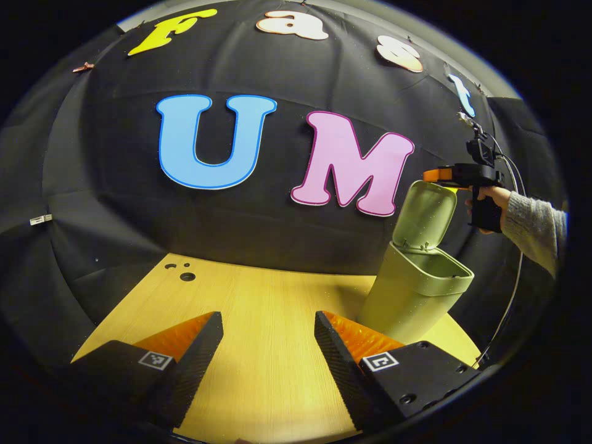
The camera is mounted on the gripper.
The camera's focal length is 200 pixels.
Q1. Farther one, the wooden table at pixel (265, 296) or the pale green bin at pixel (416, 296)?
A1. the wooden table

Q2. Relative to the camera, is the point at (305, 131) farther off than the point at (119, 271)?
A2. no

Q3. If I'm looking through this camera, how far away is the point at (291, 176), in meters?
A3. 0.529m

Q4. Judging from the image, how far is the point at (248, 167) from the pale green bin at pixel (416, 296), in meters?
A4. 0.526m

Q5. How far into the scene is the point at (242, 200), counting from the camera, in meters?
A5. 0.540m

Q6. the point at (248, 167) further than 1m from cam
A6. no

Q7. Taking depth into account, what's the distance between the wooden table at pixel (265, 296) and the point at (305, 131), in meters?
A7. 0.562m

